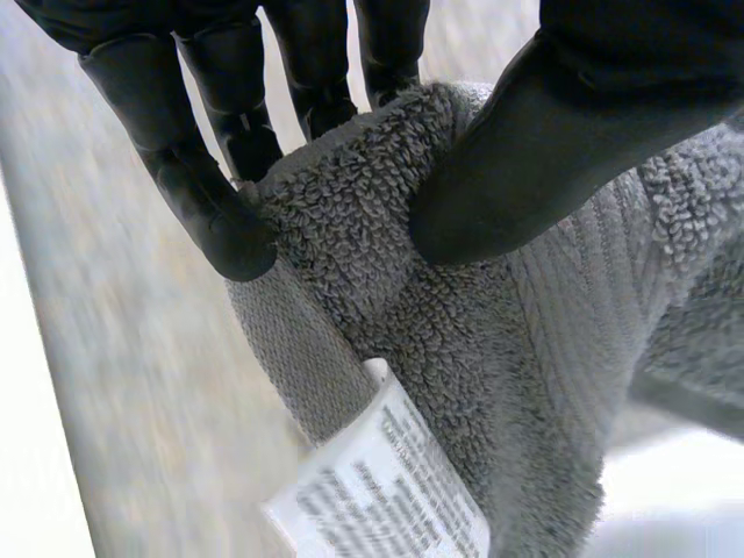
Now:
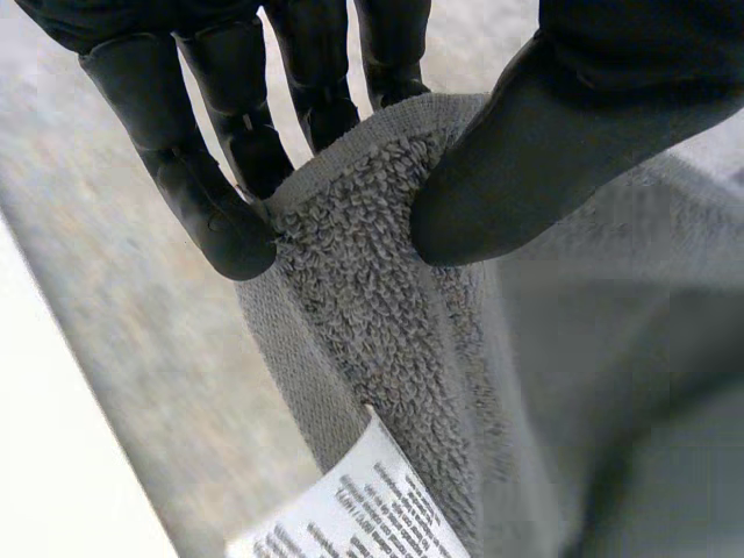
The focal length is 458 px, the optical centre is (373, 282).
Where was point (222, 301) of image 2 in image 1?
[199, 305]
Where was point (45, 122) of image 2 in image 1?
[65, 83]
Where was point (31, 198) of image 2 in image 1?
[33, 155]
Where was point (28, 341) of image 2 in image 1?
out of view
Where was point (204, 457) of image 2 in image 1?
[144, 454]
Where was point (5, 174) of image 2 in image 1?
[12, 125]
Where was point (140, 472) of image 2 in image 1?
[77, 454]
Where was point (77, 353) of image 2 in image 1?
[42, 322]
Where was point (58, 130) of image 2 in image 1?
[76, 94]
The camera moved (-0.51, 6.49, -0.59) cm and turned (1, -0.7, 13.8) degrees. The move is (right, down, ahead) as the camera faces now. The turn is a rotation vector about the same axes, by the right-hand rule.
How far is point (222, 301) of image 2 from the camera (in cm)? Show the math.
Match in image 1: (199, 305)
Lens distortion: small
Without the rotation = (199, 305) rotated by (-1, 0.7, -13.8) degrees = (216, 353)
Shift in y = 353 - 301 = 52 px
Pixels from centre = 353 - 282 = 71 px
Depth = (focal length * move down - pixels from centre * move ahead) / shift = (458 * 6.49 - 71 * (-0.59)) / 52 = (2972.42 - (-41.89)) / 52 = 3014.31 / 52 = 58.0 cm
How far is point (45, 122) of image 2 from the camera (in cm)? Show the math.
Match in image 1: (65, 83)
Lens distortion: small
Without the rotation = (65, 83) rotated by (-1, 0.7, -13.8) degrees = (38, 171)
Shift in y = 171 - 122 = 49 px
Pixels from centre = 171 - 282 = -111 px
Depth = (focal length * move down - pixels from centre * move ahead) / shift = (458 * 6.49 - (-111) * (-0.59)) / 49 = (2972.42 - 65.49) / 49 = 2906.93 / 49 = 59.3 cm
